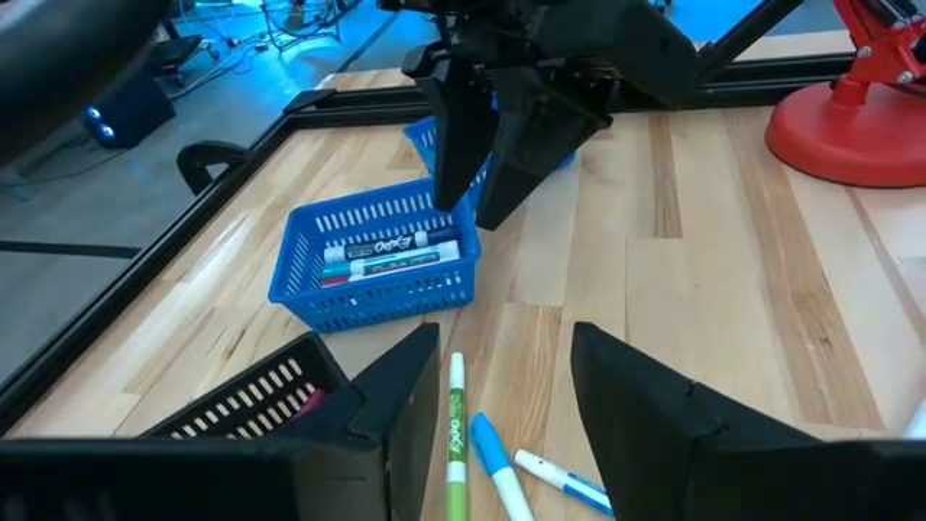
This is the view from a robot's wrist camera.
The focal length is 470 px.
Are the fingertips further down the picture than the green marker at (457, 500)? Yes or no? No.
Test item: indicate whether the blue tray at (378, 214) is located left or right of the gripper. Easy: left.
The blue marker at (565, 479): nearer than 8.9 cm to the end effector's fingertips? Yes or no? No.
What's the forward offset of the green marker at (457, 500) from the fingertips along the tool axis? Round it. 4 in or so.
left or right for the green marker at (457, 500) Left, judging by the image.
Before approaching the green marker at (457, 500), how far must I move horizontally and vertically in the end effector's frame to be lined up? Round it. Move the gripper 1 in to the left and 6 in down.
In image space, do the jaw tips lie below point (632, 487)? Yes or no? No.
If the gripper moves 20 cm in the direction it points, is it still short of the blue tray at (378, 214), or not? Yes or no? Yes.
